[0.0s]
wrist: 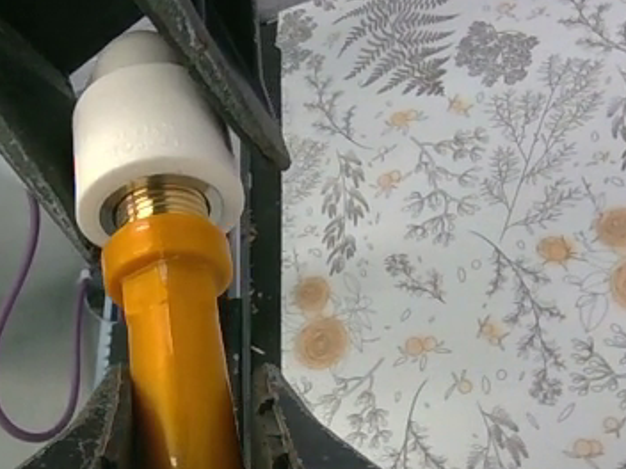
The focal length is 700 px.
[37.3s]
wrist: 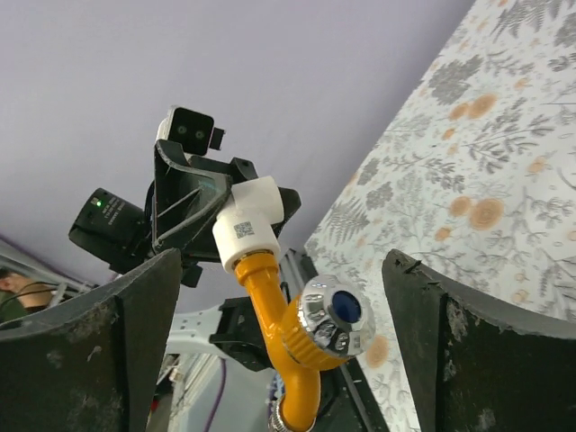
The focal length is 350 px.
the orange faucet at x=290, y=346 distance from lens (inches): 6
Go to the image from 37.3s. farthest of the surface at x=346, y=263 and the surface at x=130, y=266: surface at x=346, y=263
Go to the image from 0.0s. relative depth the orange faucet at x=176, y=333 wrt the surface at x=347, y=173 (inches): -17
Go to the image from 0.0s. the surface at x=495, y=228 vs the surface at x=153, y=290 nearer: surface at x=153, y=290
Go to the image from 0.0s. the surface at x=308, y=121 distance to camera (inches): 24
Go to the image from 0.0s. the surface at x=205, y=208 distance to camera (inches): 6
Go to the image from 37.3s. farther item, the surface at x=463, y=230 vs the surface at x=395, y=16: surface at x=395, y=16
